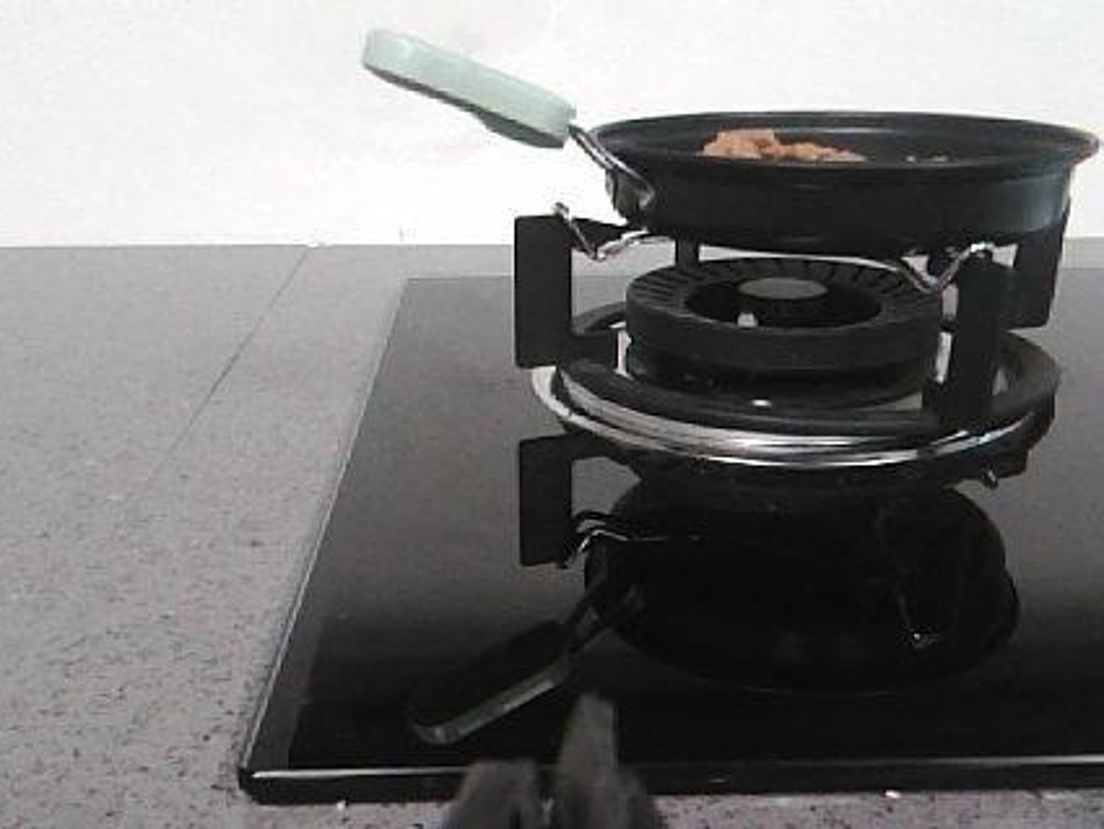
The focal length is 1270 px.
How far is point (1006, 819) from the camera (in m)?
0.238
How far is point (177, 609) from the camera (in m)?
0.319
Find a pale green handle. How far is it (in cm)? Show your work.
Location: (520, 110)
Opposite edges: (363, 47), (570, 131)
Apparent size = sqrt((570 - 363)^2 + (131 - 47)^2) = 223 px
Real size: about 6.4 cm
Depth = focal length * real size / apparent size = 1270 * 6.4 / 223 = 36.4 cm
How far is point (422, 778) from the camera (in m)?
0.248
